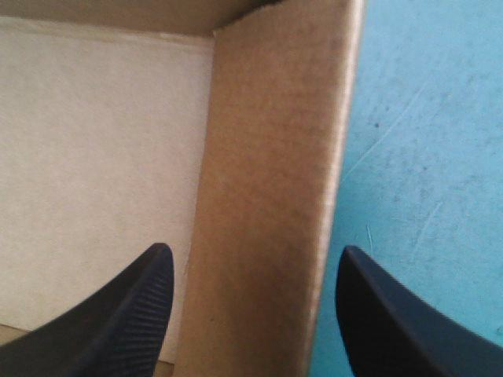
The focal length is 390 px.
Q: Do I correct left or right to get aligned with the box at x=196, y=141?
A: left
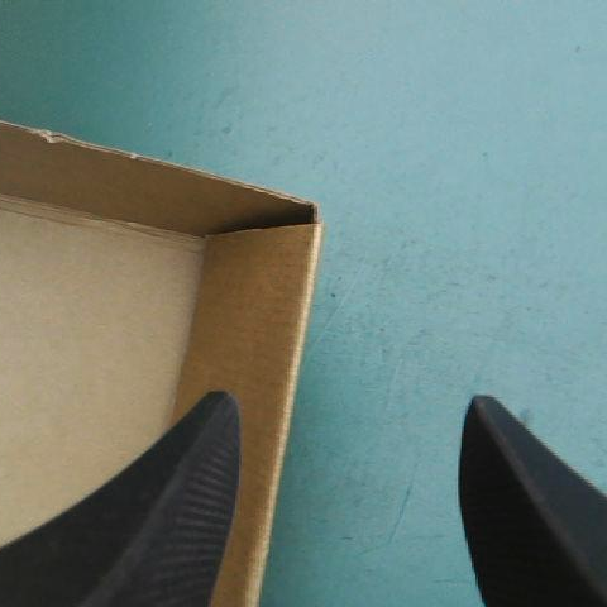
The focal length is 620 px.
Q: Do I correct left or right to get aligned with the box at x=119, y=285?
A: left
